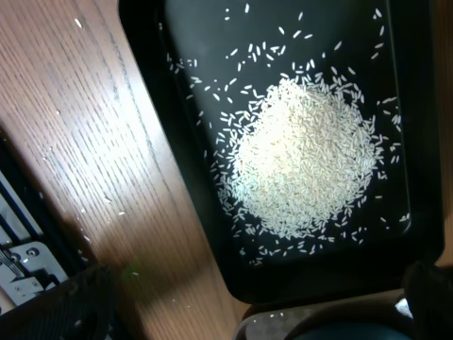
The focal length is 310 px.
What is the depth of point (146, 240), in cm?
30.6
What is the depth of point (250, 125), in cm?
25.3
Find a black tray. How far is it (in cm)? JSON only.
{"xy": [351, 268], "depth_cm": 28.7}
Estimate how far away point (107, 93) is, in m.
0.249
